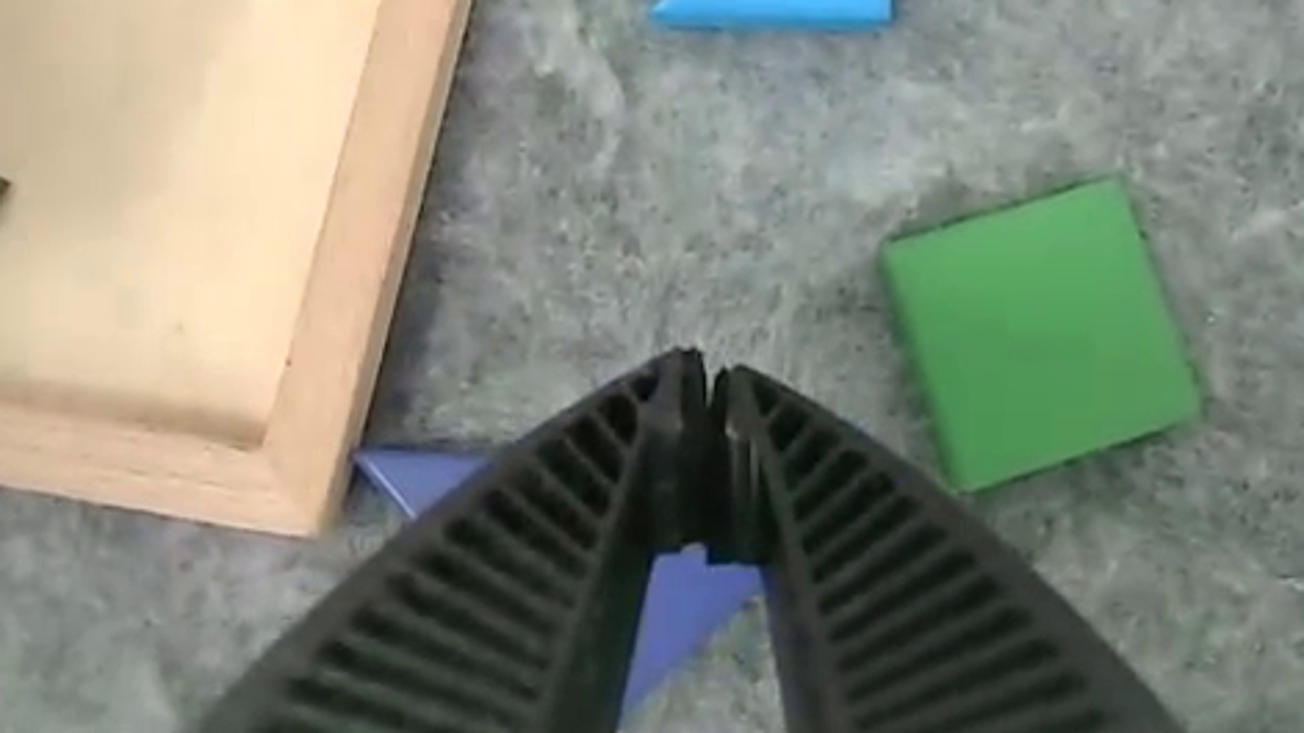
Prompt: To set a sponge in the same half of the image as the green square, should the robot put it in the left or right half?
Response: Right.

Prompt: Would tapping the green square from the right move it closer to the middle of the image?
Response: Yes.

